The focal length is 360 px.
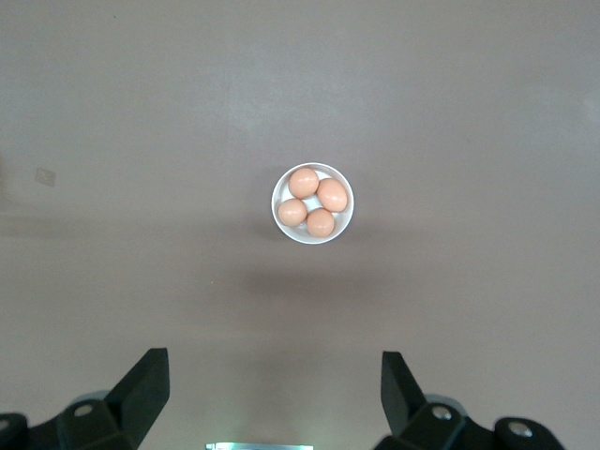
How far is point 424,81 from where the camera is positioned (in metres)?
0.547

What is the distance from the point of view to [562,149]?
57.3 cm

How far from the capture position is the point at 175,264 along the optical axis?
0.599 m

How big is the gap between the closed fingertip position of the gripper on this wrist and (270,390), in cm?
54.6

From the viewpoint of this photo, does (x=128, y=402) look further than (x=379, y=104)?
No

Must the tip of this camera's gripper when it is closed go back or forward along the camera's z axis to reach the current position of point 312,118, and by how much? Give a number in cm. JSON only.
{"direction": "forward", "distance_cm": 39.1}

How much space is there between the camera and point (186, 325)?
622mm

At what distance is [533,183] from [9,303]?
0.891m

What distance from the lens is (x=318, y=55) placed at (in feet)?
1.758

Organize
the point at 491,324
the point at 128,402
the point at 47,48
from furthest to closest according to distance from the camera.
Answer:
the point at 491,324, the point at 47,48, the point at 128,402

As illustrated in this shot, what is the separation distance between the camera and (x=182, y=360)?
0.636 meters

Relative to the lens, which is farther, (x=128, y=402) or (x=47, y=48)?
(x=47, y=48)

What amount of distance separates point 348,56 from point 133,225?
1.397 feet

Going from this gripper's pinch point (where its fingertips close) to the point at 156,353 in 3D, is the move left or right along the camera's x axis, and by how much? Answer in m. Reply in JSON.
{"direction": "left", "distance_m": 0.046}

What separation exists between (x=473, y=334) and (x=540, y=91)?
1.355 feet

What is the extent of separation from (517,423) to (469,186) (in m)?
0.542

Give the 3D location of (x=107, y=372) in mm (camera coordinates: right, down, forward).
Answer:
(-346, 259, 637)

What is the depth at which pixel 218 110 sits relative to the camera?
54.9 cm

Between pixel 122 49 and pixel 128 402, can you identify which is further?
pixel 122 49

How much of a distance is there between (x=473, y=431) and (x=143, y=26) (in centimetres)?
61.3

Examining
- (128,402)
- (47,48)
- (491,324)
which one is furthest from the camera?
(491,324)

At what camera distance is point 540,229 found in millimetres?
600

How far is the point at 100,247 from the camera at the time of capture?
1.933 feet

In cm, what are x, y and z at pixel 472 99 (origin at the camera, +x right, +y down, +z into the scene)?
(26.2, -19.5, 55.4)

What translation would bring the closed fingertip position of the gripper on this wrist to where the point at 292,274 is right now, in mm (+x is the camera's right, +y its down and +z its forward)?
(-5, 20, 443)

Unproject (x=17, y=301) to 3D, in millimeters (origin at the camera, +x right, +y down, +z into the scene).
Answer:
(-480, 126, 605)

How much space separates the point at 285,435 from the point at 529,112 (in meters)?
0.698
